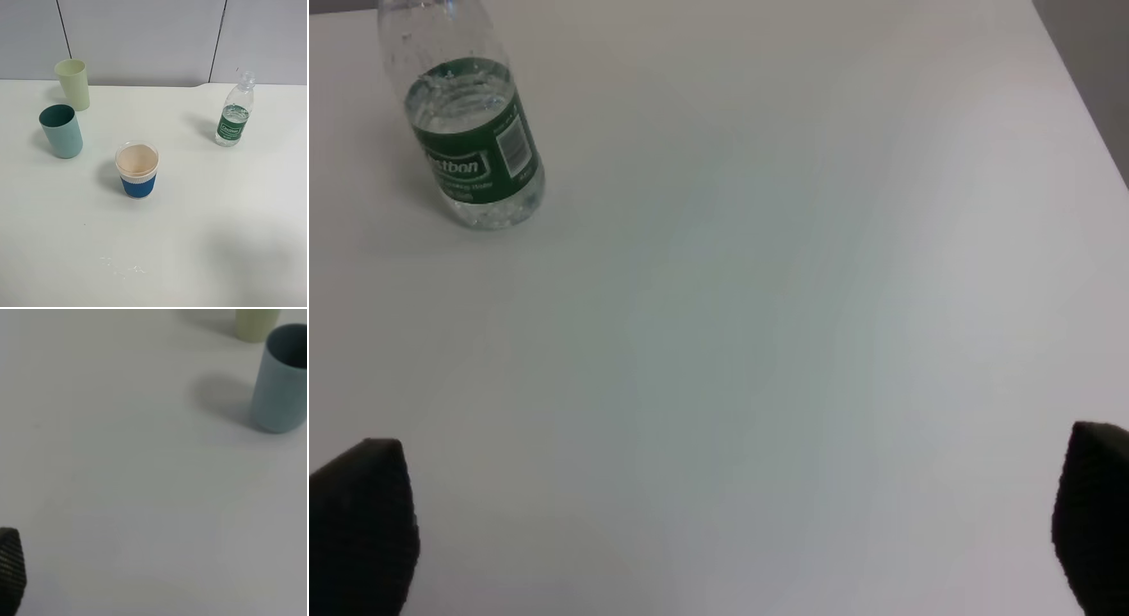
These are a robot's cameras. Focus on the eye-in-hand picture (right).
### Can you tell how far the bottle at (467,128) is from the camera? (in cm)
Roughly 39.8 cm.

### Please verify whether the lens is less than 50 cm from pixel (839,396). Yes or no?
Yes.

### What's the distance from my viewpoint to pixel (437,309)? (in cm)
Roughly 41.8 cm.

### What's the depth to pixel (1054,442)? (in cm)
Roughly 35.7 cm.

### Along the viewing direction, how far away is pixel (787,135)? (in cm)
Roughly 48.9 cm.

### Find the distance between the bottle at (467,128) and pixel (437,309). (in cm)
Roughly 9.7 cm.

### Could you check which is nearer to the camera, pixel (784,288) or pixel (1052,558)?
Pixel (1052,558).

